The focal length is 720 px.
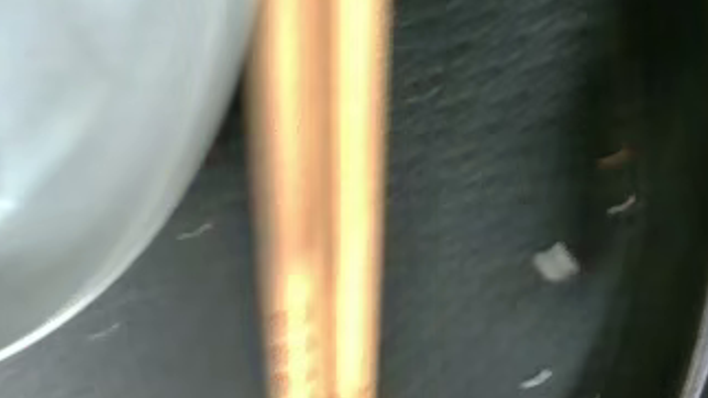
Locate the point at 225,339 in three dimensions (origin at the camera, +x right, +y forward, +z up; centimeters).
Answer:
(-2.7, 14.5, -2.9)

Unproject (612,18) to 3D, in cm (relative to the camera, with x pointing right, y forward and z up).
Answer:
(4.1, 12.0, 2.9)

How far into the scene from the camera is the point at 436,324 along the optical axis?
0.144m

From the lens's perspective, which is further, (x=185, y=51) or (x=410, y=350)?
(x=410, y=350)

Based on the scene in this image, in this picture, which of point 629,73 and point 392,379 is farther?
point 392,379

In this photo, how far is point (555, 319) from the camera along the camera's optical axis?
5.63 inches

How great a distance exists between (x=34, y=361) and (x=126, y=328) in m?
0.023

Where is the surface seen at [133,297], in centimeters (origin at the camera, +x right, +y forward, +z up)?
(-4.5, 14.2, -2.0)

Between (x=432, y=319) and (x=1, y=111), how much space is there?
0.091m

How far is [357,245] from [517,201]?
0.100 ft

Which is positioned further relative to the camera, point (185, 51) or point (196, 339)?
point (196, 339)

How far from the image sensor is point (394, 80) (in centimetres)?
12.5

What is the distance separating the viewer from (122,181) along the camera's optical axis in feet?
0.423

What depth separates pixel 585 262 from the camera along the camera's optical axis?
13.8 cm

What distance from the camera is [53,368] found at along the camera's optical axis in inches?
5.83

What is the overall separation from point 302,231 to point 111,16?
1.94 inches

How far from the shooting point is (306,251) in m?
0.131

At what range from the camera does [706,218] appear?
0.129 m

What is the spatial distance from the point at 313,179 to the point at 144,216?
34 mm

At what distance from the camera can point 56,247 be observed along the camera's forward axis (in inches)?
5.28
